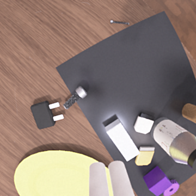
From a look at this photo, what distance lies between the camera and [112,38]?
233 millimetres

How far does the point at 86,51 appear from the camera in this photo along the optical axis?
0.233 metres

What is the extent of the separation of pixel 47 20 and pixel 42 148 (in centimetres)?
23.7

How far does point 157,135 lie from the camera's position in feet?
0.787

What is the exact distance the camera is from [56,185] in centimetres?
27.3

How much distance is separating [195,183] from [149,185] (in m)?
1.812

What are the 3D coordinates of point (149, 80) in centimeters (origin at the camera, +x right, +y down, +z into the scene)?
(9.3, -3.1, 25.1)

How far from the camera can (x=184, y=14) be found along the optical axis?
967 mm

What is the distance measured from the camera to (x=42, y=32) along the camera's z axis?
0.221 m

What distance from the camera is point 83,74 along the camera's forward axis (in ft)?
0.787

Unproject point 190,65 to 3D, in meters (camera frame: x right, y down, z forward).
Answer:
(0.192, -0.066, 0.253)

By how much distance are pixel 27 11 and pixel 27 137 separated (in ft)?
0.781

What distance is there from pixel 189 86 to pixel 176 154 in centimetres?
15.3

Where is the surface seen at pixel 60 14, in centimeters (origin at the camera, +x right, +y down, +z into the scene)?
(-6.4, -14.4, 21.8)

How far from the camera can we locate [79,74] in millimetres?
239

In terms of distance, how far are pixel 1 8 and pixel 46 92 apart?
7.72 inches

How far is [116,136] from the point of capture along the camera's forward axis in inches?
9.45
